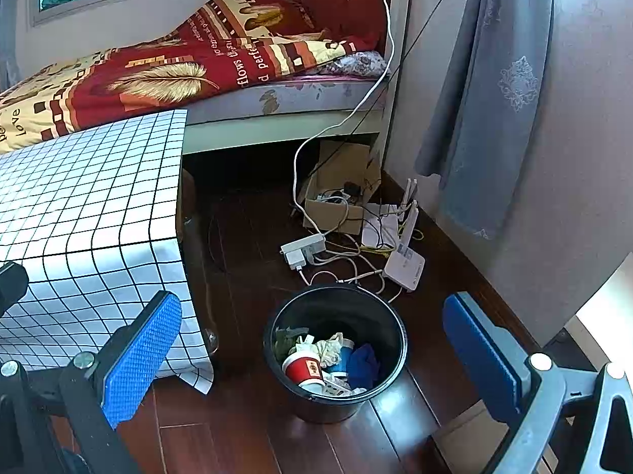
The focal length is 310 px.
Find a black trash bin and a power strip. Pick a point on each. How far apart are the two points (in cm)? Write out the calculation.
Black trash bin: at (336, 399), depth: about 38.2 cm
Power strip: at (303, 250), depth: about 91.3 cm
Difference in the image plane: about 15.7 cm
Depth difference = 91.3 - 38.2 = 53.1 cm
Total distance = sqrt(difference in the image plane^2 + depth difference^2) = sqrt(15.7^2 + 53.1^2) = 55.4 cm
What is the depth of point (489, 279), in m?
0.778
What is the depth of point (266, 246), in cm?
98.4
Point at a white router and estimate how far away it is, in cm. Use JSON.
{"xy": [405, 267], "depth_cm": 88.1}
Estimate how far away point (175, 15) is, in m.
1.736
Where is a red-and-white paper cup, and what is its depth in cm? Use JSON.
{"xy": [303, 367], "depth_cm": 49.3}
